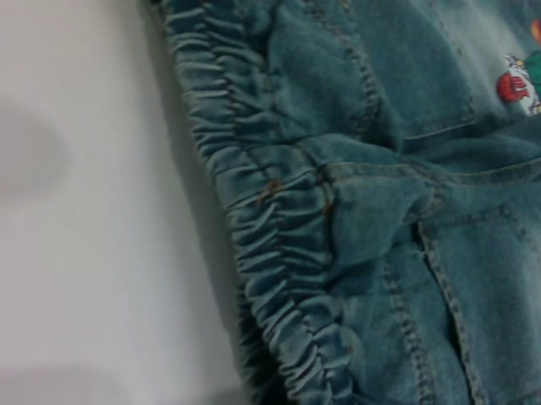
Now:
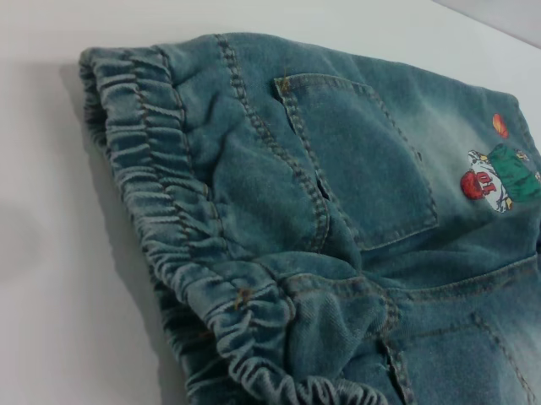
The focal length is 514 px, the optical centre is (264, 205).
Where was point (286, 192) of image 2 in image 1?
[337, 68]
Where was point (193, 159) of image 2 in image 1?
[247, 28]
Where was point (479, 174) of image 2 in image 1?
[515, 78]
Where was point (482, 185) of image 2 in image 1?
[516, 89]
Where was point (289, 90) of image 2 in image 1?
out of view
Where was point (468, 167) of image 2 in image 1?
[505, 69]
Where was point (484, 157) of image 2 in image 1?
[520, 62]
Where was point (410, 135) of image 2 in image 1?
[451, 30]
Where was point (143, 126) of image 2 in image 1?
out of view
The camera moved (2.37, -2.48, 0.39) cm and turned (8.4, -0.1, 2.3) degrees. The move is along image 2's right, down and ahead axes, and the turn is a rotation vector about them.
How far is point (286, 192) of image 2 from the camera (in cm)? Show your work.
Same point in image 1: (337, 68)
Lens distortion: small
Corrected for the turn = (337, 68) rotated by (-8.4, 0.1, -2.3) degrees = (332, 143)
Disparity in y = 143 - 192 = -49 px
Pixels from centre = 143 - 205 = -62 px
Depth = (focal length × move down - pixels from centre × move ahead) / disparity = (514 × (-2.48) - (-62) × 0.39) / (-49) = (-1274.72 - (-24.18)) / (-49) = -1250.54 / (-49) = 25.5 cm
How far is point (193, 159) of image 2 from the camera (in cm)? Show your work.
Same point in image 1: (247, 28)
Lens distortion: small
Corrected for the turn = (247, 28) rotated by (-8.4, 0.1, -2.3) degrees = (243, 110)
Disparity in x = 243 - 193 = 50 px
Pixels from centre = 243 - 264 = -21 px
Depth = (focal length × move right - pixels from centre × move ahead) / disparity = (514 × 2.37 - (-21) × 0.39) / 50 = (1218.18 - (-8.19)) / 50 = 1226.37 / 50 = 24.5 cm
